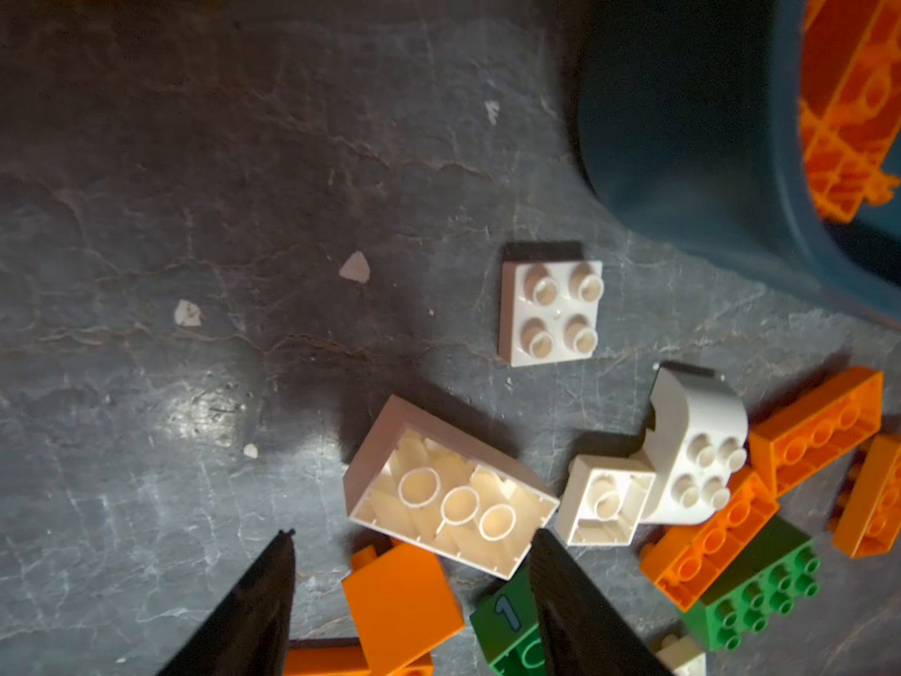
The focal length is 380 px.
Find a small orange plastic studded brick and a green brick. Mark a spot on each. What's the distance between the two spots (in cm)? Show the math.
Small orange plastic studded brick: at (692, 555), depth ≈ 17.1 cm
Green brick: at (763, 581), depth ≈ 17.8 cm
Gap across the image ≈ 4.2 cm
Depth gap = 17.8 - 17.1 = 0.7 cm
Distance = √(gap across the image² + depth gap²) = √(4.2² + 0.7²) = 4.3 cm
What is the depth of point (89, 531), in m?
0.113
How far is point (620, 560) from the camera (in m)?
0.178
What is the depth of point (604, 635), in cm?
6.3
